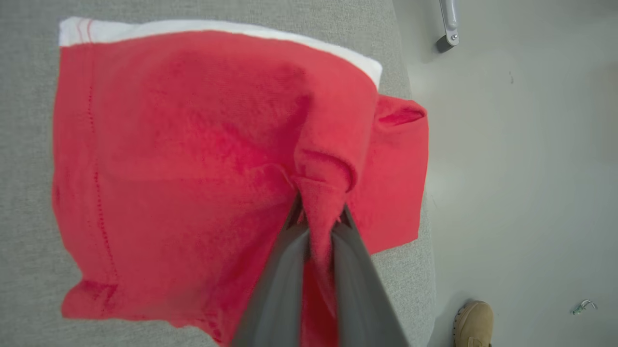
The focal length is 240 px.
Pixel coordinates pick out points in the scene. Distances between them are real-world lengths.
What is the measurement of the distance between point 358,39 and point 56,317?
0.323m

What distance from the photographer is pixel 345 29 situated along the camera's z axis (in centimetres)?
23.2

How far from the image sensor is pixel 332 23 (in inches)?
8.95

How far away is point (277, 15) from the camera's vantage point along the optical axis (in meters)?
0.206

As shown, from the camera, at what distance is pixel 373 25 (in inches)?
9.71

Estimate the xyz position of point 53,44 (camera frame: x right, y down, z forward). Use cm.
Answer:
(-17.1, -8.7, 14.8)

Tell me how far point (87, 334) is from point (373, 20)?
355 mm

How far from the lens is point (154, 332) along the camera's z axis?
0.160m

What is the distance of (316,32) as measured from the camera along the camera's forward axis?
8.50 inches

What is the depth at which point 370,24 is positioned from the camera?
0.805ft

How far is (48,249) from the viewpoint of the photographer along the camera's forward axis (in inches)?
5.58

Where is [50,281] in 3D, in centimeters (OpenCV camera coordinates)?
(-16.3, 6.8, 14.1)

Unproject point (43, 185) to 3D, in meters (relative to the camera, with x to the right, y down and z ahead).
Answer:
(-0.167, 0.007, 0.142)

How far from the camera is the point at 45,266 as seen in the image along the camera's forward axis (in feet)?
0.462
